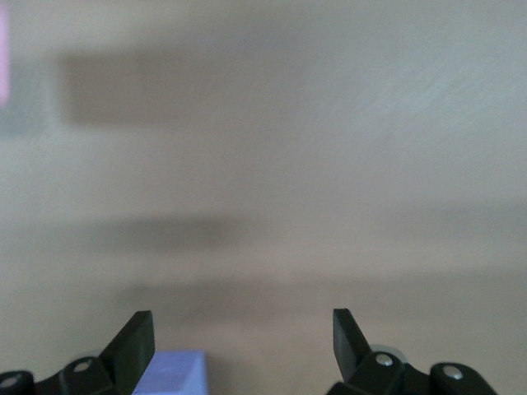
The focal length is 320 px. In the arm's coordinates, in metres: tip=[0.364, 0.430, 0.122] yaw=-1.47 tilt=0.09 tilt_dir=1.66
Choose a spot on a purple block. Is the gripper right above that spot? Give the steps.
Purple block: pixel (174, 372)
Going straight down, the gripper lands at: (264, 249)
Error right in the picture ~ -0.080 m
Error up in the picture ~ -0.105 m
Picture right, in the arm's axes = (cos(yaw), sin(yaw)) = (cos(-1.47), sin(-1.47)) = (0.101, -0.995)
Picture up, in the arm's axes = (-sin(yaw), cos(yaw)) = (0.995, 0.101)
Move = error right * picture right + error up * picture up = -0.080 * (0.101, -0.995) + (-0.105) * (0.995, 0.101) = (-0.113, 0.069) m
Target = tip + move = (0.364, 0.430) + (-0.113, 0.069) = (0.251, 0.499) m
Length of the move = sqrt((-0.113)**2 + 0.069**2) = 0.132 m
Lined up (within 0.02 m)? 0.132 >= 0.02, so no
